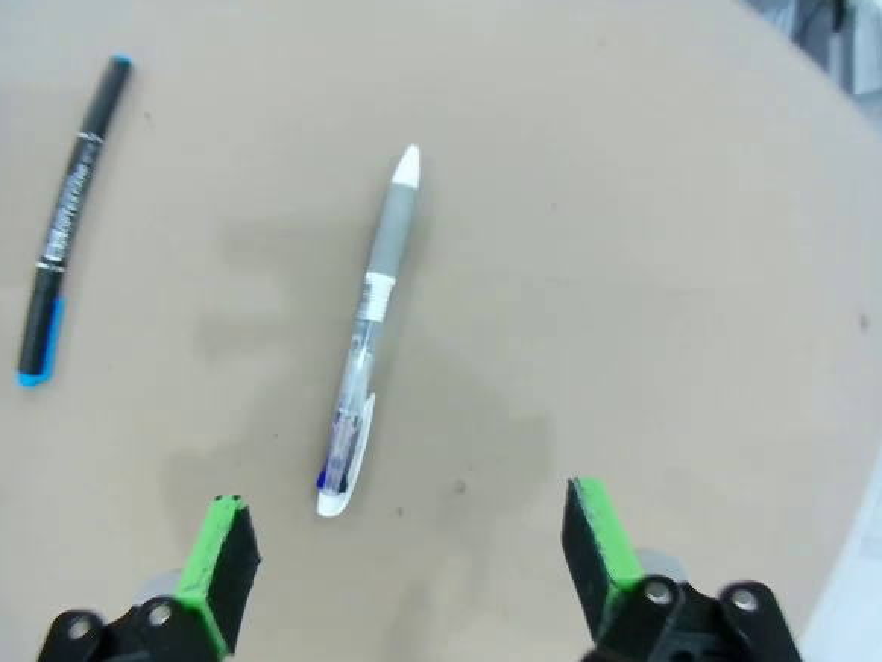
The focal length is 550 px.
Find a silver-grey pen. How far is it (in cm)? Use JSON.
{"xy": [357, 406], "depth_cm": 20.5}
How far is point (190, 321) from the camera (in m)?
0.20
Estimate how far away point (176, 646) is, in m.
0.08
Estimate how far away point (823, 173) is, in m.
0.24
